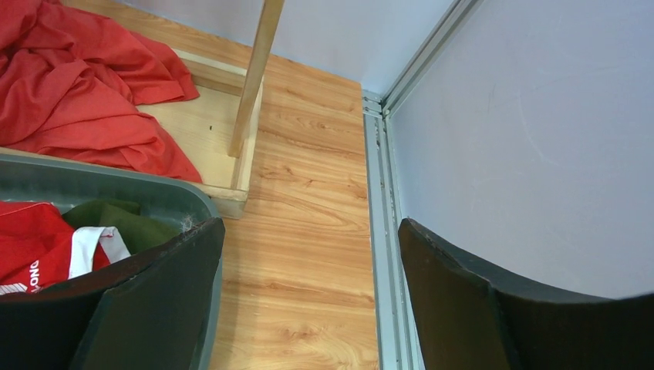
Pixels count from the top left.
Between the point at (534, 156) and the point at (606, 126), the object deeper in the scene is the point at (534, 156).
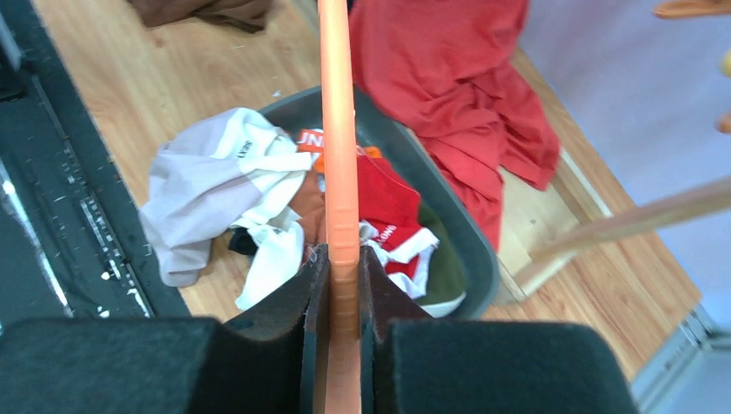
Between the point at (75, 210) and the point at (183, 66), the object deeper in the scene is the point at (183, 66).
